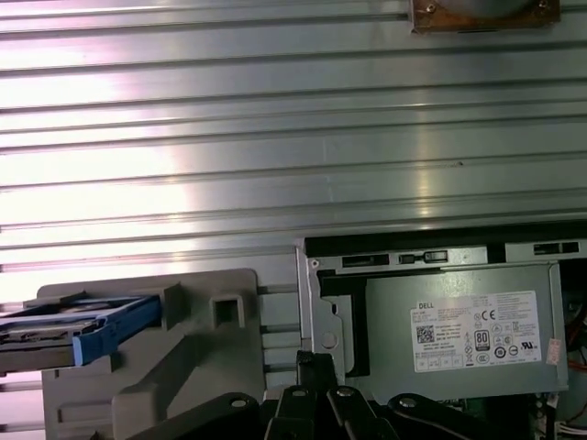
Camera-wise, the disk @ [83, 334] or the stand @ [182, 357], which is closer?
The disk, I think.
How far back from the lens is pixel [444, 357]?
21.3 centimetres.
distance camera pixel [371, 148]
It's roughly 37.7 centimetres from the lens.
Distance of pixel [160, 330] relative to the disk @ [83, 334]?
Around 15.3 centimetres, point to point.
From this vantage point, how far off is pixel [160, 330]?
Roughly 35.6 centimetres from the viewpoint.
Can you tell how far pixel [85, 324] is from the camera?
Its depth is about 22.4 centimetres.
